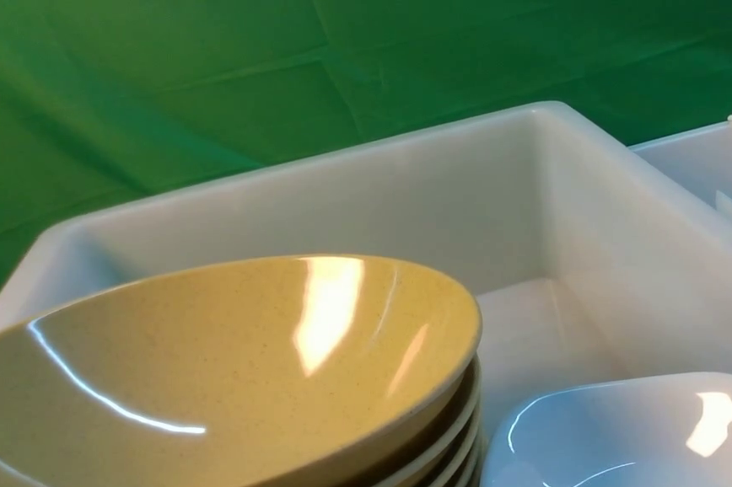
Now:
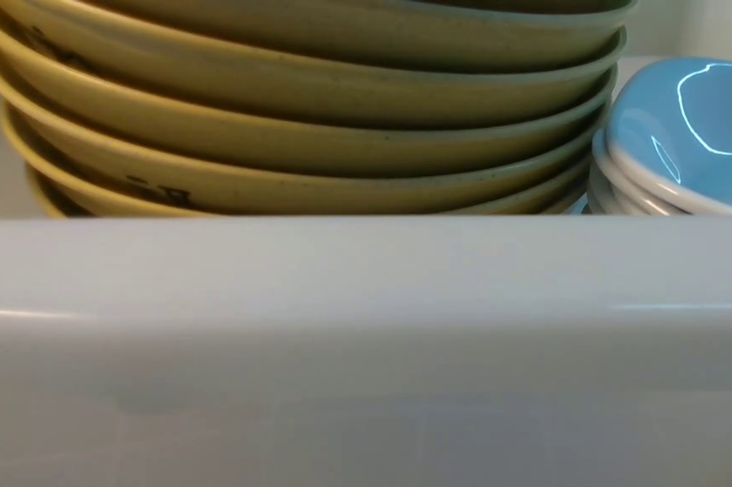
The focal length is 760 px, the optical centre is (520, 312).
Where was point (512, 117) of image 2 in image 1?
out of view
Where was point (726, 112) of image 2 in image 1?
[563, 442]
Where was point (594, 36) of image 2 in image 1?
[432, 460]
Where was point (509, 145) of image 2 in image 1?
out of view
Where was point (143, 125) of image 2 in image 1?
out of view
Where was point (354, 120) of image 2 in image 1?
out of view
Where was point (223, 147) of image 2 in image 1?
out of view
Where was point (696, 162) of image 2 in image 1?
out of view
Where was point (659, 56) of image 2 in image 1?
[516, 283]
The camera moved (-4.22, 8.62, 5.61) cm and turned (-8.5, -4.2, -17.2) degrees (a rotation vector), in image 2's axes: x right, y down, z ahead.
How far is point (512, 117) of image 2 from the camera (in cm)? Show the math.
Same point in image 1: out of view, so can't triangulate
Depth: about 22.3 cm
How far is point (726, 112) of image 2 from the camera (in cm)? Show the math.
Same point in image 1: (563, 442)
Lens distortion: small
With the camera's turn undone = (563, 442) rotated by (8.5, 4.2, 17.2) degrees = (594, 345)
Shift in y = 345 - 112 = 233 px
Pixels from centre = 345 - 312 = 33 px
Depth = (focal length * move down - pixels from centre * move ahead) / shift = (760 * 8.62 - 33 * 5.61) / 233 = (6551.2 - 185.13) / 233 = 6366.07 / 233 = 27.3 cm
